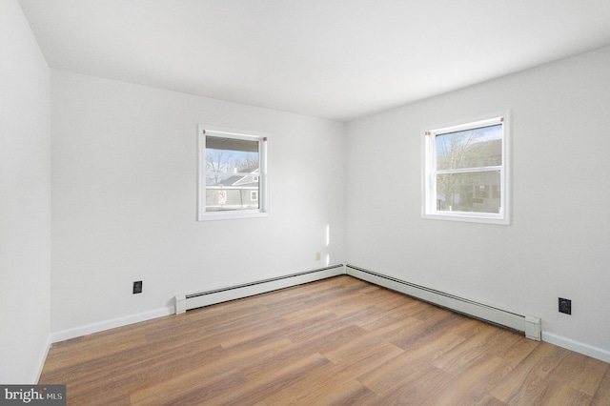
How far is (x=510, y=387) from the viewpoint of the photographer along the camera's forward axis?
1.99 m

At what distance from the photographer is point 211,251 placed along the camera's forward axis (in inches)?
138

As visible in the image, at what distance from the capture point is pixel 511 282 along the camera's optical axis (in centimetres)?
284

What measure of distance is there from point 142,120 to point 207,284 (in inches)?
78.7

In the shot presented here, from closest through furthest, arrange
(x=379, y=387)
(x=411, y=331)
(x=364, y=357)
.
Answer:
(x=379, y=387), (x=364, y=357), (x=411, y=331)

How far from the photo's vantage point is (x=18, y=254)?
5.63 feet

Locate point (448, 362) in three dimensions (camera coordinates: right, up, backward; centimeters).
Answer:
(115, -128, -229)

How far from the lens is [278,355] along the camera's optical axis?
240 centimetres

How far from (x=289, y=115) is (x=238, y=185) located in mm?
1260

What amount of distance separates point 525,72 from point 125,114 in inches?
156

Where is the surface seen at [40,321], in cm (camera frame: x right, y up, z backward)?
(-209, -94, -225)

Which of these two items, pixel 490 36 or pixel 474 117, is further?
pixel 474 117

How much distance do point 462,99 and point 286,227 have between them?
2717mm

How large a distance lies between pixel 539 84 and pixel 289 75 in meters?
2.33

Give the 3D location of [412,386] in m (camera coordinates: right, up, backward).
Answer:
(0.76, -1.29, -2.01)

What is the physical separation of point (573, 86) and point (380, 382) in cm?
291

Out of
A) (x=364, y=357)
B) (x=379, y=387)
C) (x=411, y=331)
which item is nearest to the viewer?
(x=379, y=387)

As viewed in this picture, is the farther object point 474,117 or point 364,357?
point 474,117

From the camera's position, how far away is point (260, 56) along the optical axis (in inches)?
96.6

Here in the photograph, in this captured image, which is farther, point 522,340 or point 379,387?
point 522,340

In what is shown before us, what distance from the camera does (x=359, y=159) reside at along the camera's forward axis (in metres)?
4.52

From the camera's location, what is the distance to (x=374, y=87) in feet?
10.4

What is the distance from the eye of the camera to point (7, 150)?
5.02ft
